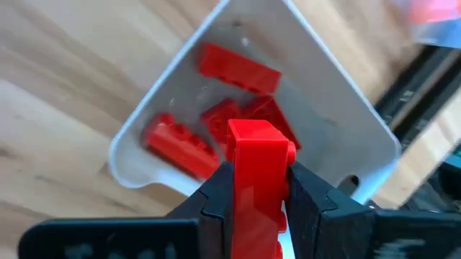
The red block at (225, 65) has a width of 0.023 meters.
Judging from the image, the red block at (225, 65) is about 0.067 meters long.
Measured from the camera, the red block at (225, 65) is 0.182 meters away.
